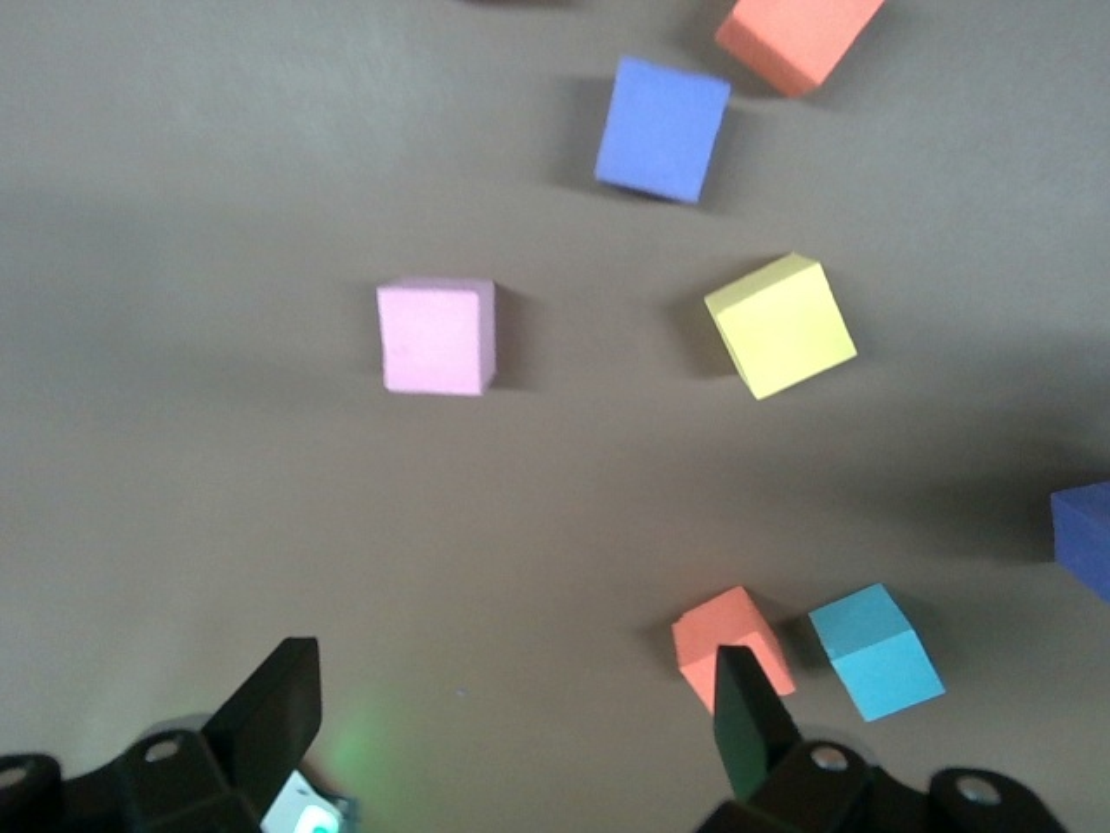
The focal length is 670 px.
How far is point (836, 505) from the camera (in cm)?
49.0
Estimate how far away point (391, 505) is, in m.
0.52
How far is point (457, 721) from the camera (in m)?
0.58
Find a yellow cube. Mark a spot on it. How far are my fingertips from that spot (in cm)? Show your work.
Where the fingertips would meet: pixel (518, 678), depth ≈ 16.4 cm
Yellow cube: pixel (781, 321), depth ≈ 39.0 cm
Ahead = object depth - fingertip depth = 39.0 - 16.4 = 22.6 cm
Right of the fingertips ≈ 13.9 cm
Down from the fingertips ≈ -12.2 cm
Total distance = sqrt(ahead^2 + right^2 + down^2) = sqrt(22.6^2 + 13.9^2 + (-12.2)^2) = 29.2 cm
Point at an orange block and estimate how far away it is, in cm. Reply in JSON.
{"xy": [791, 42], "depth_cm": 34.3}
